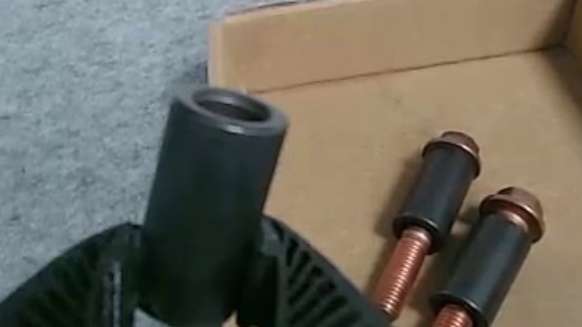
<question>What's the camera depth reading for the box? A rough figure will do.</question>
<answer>Around 12 in</answer>
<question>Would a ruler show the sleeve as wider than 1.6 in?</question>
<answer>No</answer>
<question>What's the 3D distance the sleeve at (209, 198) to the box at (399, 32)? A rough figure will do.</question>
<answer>Around 8 in</answer>
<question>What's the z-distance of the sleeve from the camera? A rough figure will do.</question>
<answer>Around 4 in</answer>
